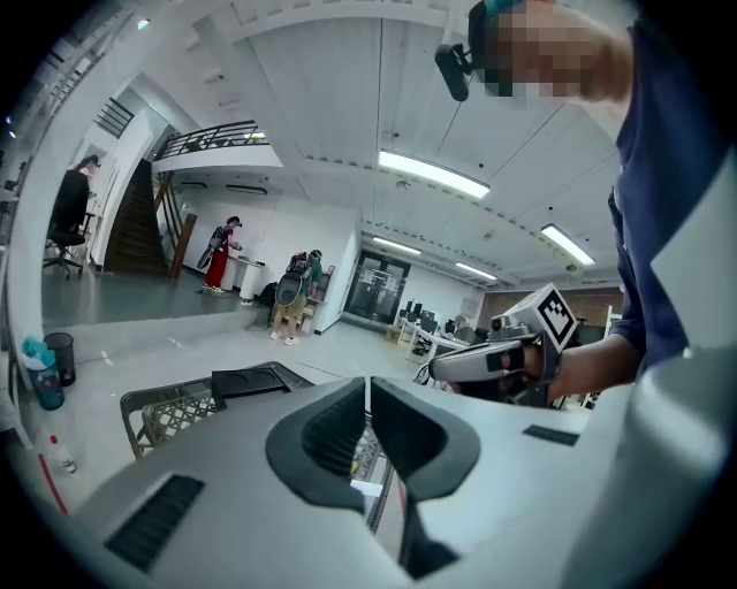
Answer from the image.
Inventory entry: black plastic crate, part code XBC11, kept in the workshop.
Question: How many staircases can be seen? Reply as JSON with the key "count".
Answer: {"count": 1}

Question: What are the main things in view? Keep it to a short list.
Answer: Gripper jaws, people, crate, staircase, ceiling lights, bins, desks

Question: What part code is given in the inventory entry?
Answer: XBC11

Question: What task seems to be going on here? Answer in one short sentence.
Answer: Someone seems to be using hand-held grippers near a crate, but the exact task isn't clear.

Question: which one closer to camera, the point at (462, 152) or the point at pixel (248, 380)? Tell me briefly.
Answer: Going with the point at pixel (248, 380).

